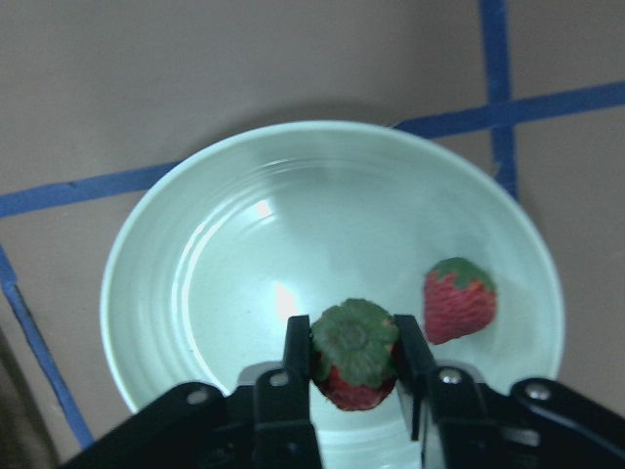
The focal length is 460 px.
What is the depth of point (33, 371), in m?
0.24
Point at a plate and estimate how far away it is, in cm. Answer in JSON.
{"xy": [289, 219], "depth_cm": 19.8}
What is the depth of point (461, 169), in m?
0.17
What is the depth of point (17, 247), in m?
0.21
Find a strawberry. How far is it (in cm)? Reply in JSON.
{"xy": [459, 290], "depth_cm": 18.5}
